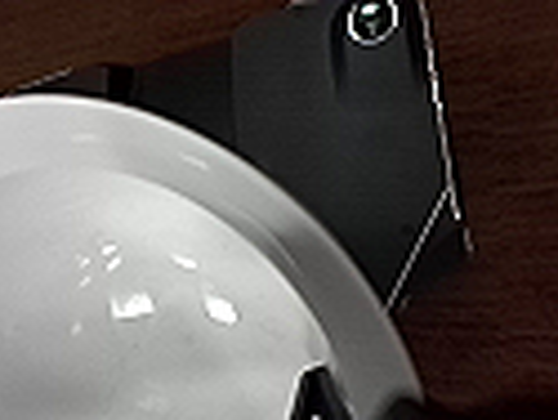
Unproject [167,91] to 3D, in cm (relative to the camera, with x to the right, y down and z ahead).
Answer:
(-15.7, -16.7, 57.2)

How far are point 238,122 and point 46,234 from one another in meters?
0.342

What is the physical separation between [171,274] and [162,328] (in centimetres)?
1.9

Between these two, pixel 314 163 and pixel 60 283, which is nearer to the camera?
pixel 60 283

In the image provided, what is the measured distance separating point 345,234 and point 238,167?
29.8 centimetres

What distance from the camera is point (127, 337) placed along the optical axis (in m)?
0.148

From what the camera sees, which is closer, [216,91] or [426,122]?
[426,122]

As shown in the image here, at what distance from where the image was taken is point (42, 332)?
0.154m

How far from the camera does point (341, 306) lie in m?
0.112

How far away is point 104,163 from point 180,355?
70 millimetres

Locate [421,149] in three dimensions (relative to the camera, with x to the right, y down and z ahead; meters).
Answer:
(0.140, -0.059, 0.391)

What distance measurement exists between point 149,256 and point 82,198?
0.030 metres

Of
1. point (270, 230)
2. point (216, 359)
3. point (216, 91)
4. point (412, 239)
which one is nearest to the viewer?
point (270, 230)

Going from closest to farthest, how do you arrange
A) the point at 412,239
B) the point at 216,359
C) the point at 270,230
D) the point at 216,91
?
the point at 270,230
the point at 216,359
the point at 412,239
the point at 216,91

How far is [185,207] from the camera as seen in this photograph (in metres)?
0.134

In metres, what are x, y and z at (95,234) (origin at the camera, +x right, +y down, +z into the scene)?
(-0.066, 0.009, 0.147)

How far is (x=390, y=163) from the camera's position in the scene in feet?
1.310

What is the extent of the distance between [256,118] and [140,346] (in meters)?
0.353

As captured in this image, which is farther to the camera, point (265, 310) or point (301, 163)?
point (301, 163)

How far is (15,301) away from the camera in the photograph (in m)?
0.154

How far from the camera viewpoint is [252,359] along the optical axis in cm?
13.7

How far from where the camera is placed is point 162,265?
14.5 centimetres

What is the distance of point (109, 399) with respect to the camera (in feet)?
0.486
